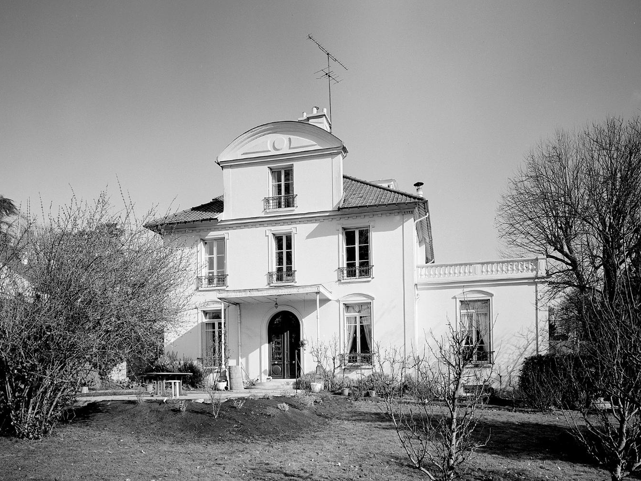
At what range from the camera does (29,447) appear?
28.1 feet

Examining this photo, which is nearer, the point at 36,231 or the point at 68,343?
the point at 68,343

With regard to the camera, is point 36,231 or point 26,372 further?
point 36,231

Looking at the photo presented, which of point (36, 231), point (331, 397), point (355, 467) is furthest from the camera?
point (331, 397)

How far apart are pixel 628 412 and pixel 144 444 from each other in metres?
7.18

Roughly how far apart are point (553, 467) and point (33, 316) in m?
8.47

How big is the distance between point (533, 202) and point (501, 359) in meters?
5.59

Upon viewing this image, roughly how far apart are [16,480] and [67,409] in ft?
12.5

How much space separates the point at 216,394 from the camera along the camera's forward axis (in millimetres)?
16305

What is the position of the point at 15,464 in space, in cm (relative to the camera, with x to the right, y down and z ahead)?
(-399, 293, 752)

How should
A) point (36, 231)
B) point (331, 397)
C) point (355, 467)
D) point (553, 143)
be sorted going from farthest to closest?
1. point (553, 143)
2. point (331, 397)
3. point (36, 231)
4. point (355, 467)

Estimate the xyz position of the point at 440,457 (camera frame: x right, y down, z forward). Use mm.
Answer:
(1343, 2435, 6504)

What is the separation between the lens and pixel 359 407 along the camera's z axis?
14.9 m

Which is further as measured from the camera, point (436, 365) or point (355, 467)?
point (436, 365)

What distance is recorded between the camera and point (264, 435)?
10.4 m

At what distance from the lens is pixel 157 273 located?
10733 mm

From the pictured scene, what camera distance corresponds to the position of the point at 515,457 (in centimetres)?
978

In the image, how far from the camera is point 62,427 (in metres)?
10.1

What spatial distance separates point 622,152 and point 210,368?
50.2 feet

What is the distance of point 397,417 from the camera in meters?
13.5

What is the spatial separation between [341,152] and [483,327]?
7957mm

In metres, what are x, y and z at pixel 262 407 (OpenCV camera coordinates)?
(-1.19, 3.42, 11.81)

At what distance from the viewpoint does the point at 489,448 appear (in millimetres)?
10340
